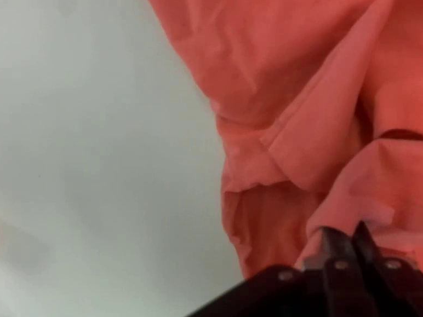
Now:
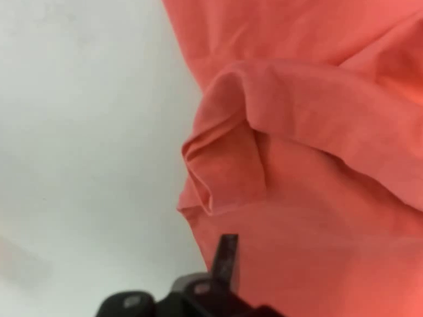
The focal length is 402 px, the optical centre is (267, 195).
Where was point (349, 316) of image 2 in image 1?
hidden
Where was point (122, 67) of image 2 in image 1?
[107, 32]
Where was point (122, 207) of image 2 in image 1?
[117, 180]
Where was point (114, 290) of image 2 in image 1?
[115, 268]
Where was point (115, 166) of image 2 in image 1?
[107, 137]
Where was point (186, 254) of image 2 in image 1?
[183, 224]
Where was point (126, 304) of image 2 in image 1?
on the gripper
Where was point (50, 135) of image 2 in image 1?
[40, 110]
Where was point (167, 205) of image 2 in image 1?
[161, 174]
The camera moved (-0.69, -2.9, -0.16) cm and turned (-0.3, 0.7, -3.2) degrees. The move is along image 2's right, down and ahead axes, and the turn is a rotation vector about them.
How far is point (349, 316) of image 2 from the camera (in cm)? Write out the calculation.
Match in image 1: hidden, so can't triangulate
Estimated depth ≈ 28.6 cm
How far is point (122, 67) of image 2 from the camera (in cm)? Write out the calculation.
Match in image 1: (107, 32)
Lens distortion: small
With the camera's turn undone = (107, 32) rotated by (0.3, -0.7, 3.2) degrees = (110, 20)
Parallax in y = 20 - 67 = -47 px
Pixels from centre = 20 - 195 = -175 px
Depth = (focal length · move down - pixels from centre · move ahead) / parallax = (402 · (-2.9) - (-175) · (-0.16)) / (-47) = (-1165.8 - 28) / (-47) = -1193.8 / (-47) = 25.4 cm
